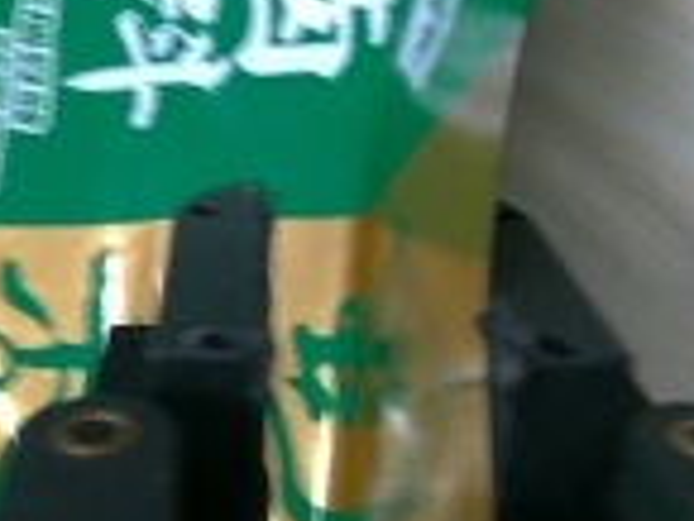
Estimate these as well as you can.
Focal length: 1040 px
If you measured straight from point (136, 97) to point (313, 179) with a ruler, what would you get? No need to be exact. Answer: ~3 centimeters
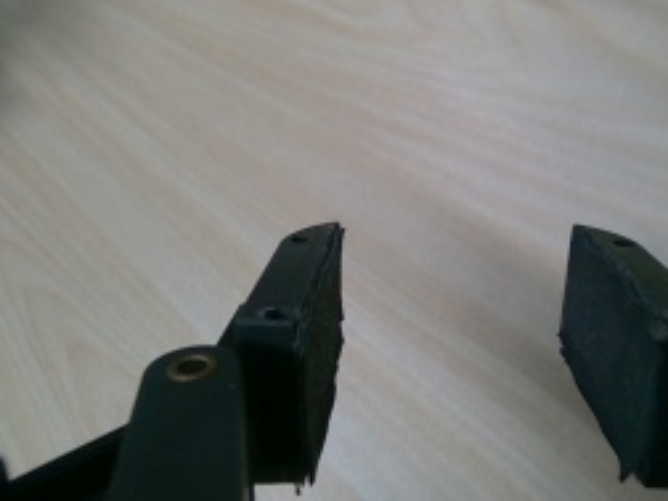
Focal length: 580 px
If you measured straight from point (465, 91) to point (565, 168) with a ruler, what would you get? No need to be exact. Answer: ~4 centimeters
